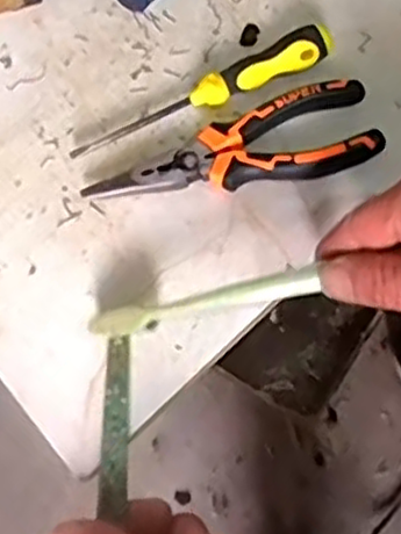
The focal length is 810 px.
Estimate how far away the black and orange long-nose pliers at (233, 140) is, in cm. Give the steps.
Edges: (81, 194), (363, 100)
True size across the view ≈ 16.3 cm
Apparent size = √((363 − 81)² + (194 − 100)²) = 297 px
Distance from the camera = focal length × true size ÷ apparent size = 810 × 16.3 ÷ 297 = 44.5 cm
